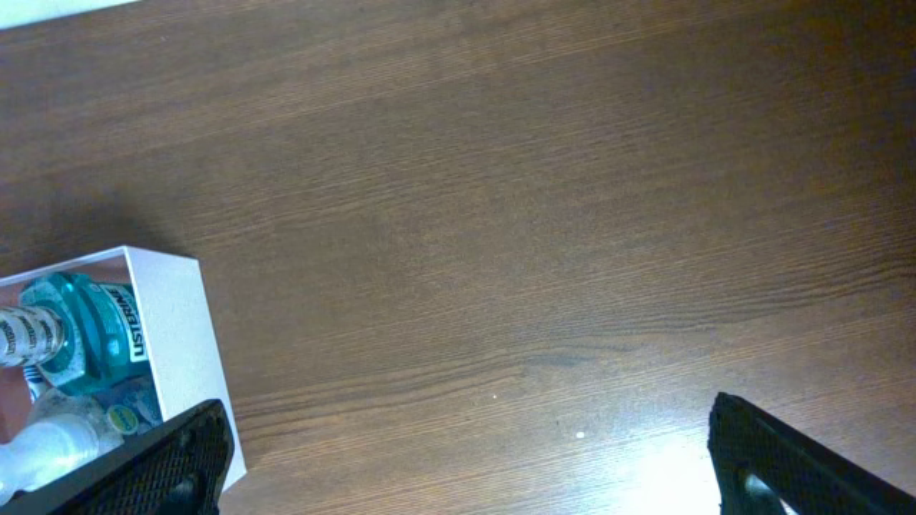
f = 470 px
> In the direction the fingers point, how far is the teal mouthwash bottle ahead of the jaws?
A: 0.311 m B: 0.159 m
B
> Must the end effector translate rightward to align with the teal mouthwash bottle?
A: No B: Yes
A
